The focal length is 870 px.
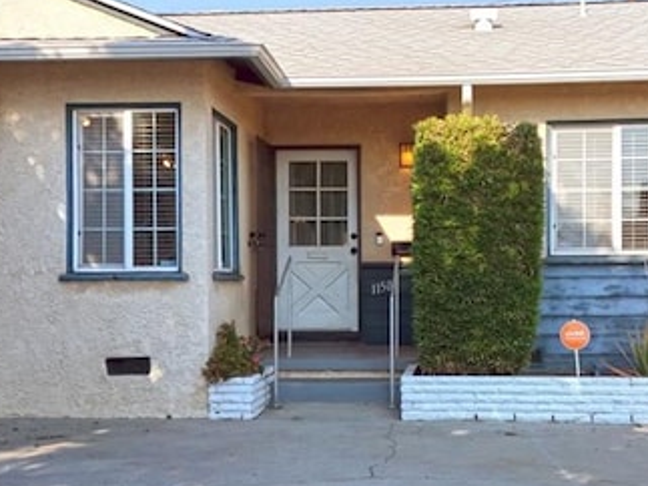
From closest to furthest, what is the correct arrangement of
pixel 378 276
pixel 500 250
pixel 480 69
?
1. pixel 500 250
2. pixel 480 69
3. pixel 378 276

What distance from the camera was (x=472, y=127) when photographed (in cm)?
771

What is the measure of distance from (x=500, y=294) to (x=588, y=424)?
54.1 inches

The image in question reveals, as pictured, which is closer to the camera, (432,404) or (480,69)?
(432,404)

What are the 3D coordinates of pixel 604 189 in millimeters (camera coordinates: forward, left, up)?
(9032, -2973, 564)

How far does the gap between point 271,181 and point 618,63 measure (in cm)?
439

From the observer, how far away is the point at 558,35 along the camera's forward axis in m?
10.7

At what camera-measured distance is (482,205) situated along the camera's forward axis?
768 cm

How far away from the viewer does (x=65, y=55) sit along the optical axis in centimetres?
774

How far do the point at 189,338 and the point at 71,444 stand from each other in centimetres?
150

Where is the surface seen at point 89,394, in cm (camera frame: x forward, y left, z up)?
(815, 216, -140)

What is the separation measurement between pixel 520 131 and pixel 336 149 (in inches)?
143

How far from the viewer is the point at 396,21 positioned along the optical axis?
12171 mm

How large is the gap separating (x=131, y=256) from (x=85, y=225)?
0.52 m

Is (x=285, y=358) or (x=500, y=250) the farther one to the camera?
(x=285, y=358)

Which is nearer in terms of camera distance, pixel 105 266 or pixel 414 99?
pixel 105 266

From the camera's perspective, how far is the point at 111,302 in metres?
8.16

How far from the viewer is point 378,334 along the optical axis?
10653 millimetres

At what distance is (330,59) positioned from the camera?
9.97m

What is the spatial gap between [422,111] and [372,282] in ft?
7.17

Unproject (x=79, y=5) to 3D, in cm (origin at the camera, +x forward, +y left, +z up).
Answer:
(866, 234, 228)

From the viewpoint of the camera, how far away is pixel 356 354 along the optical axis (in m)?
9.61

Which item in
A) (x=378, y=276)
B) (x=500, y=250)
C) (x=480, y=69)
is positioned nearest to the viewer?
(x=500, y=250)
